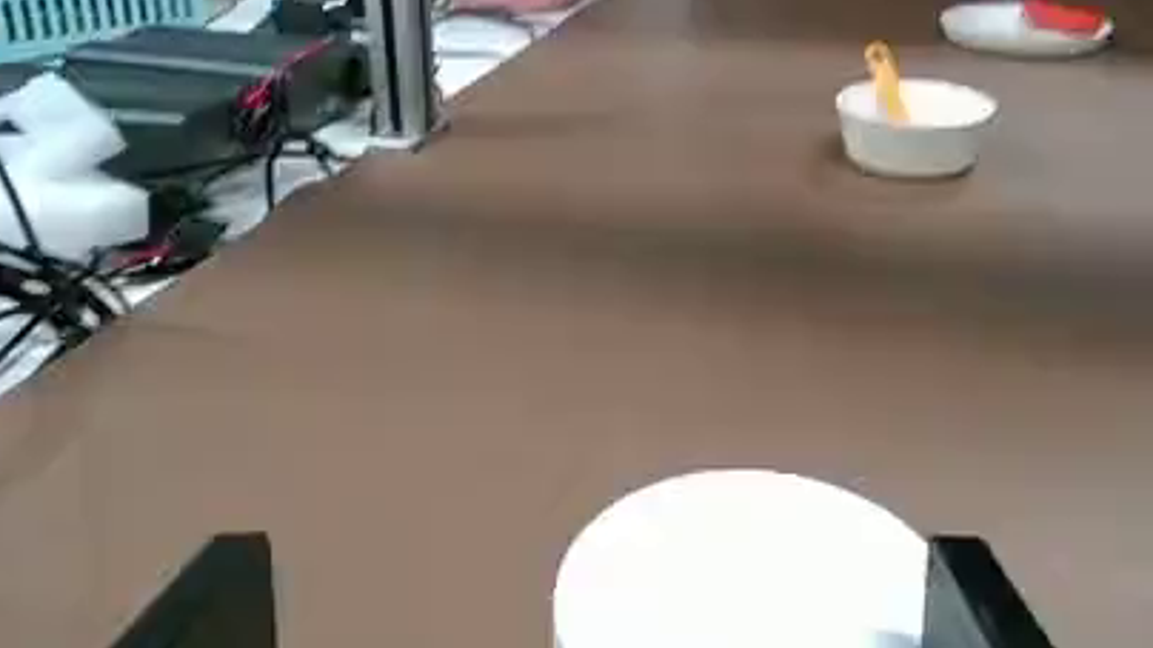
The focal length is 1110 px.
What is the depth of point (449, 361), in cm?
57.6
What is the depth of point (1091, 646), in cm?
38.6
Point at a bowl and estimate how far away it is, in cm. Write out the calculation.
Pixel: (934, 141)
Edges: (841, 123), (984, 132)
Apparent size = sqrt((984 - 841)**2 + (132 - 123)**2) = 143 px
Actual size ~ 10.4 cm
Depth = focal length * actual size / apparent size = 1110 * 10.4 / 143 = 80.7 cm
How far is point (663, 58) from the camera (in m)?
1.157
